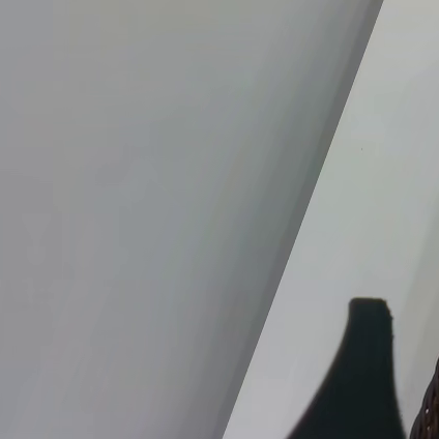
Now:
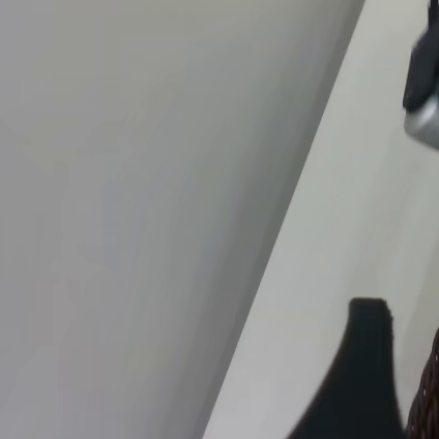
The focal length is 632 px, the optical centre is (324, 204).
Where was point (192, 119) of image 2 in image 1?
[200, 157]
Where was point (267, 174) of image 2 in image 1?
[274, 210]
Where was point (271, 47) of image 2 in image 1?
[278, 86]
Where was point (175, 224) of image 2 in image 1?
[182, 260]
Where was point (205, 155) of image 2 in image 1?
[213, 193]
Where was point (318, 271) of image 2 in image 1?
[324, 308]
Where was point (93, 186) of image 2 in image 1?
[103, 224]
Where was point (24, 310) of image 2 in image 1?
[32, 347]
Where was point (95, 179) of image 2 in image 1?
[105, 217]
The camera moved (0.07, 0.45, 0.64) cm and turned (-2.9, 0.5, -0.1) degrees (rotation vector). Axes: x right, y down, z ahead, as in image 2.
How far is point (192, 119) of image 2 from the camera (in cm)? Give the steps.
Match in image 1: (200, 157)
Lens distortion: small
Without the rotation = (200, 157) rotated by (2.9, -0.5, 0.1) degrees = (194, 124)
Shift in y = 124 - 119 = 5 px, too small to triangulate
Estimated depth ≈ 64.9 cm
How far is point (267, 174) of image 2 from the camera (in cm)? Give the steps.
Match in image 1: (274, 210)
Lens distortion: small
Without the rotation = (274, 210) rotated by (2.9, -0.5, 0.1) degrees = (268, 178)
Shift in y = 178 - 174 = 4 px, too small to triangulate
Estimated depth ≈ 73.7 cm
